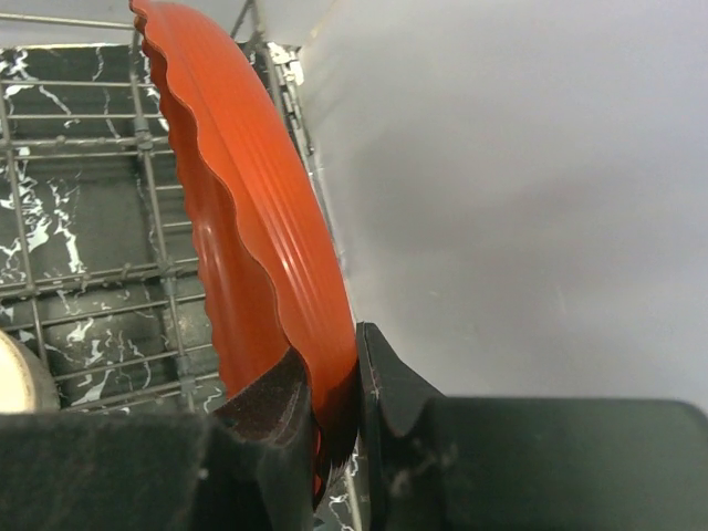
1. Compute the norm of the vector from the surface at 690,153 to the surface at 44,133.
~42.4 cm
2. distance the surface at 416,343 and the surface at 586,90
It's about 24.5 cm.
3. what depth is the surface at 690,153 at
21.0 cm or so.
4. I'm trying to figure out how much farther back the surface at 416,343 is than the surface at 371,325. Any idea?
28.3 cm, approximately.
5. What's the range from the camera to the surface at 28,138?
It's roughly 36.3 cm from the lens.
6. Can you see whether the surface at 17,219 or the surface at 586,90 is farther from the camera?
The surface at 17,219 sits farther back.
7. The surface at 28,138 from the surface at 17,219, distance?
About 6.4 cm.
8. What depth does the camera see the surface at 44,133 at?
Maybe 36.9 cm.
